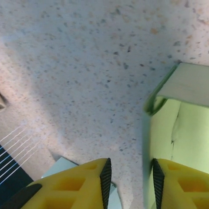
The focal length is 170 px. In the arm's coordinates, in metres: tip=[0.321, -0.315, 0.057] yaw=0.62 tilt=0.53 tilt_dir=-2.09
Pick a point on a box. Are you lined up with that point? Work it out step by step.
Box: at (208, 126)
Where the gripper would land: (160, 118)
Error right in the picture ≈ 0.031 m
Error up in the picture ≈ 0.007 m (measured in the arm's xy plane; from this camera angle, the point appears below the landing spot)
Picture right, in the arm's axes = (cos(yaw), sin(yaw)) = (cos(0.62), sin(0.62)) = (0.814, 0.581)
Picture up, in the arm's axes = (-sin(yaw), cos(yaw)) = (-0.581, 0.814)
Move = error right · picture right + error up · picture up = 0.031 · (0.814, 0.581) + 0.007 · (-0.581, 0.814) = (0.021, 0.024) m
Target = tip + move = (0.321, -0.315) + (0.021, 0.024) = (0.342, -0.291) m
Length of the move = √(0.021² + 0.024²) = 0.032 m
Lined up (within 0.02 m)? 0.032 ≥ 0.02, so no
